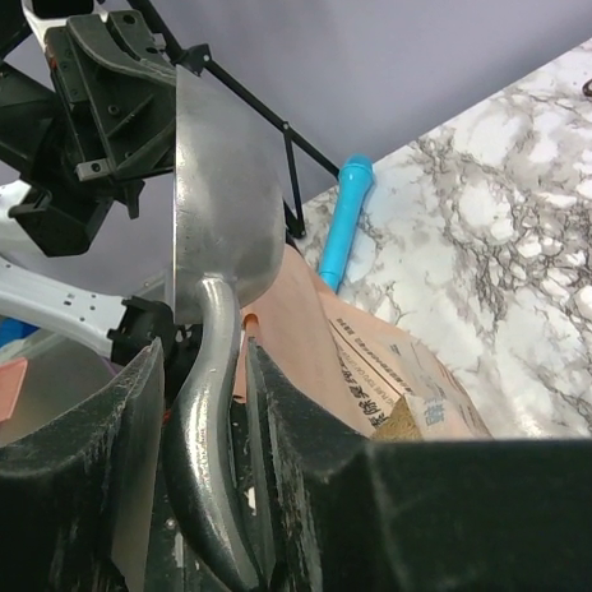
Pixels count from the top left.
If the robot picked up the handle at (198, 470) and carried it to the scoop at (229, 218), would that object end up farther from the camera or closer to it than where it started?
farther

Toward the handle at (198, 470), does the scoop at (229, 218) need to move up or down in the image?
down

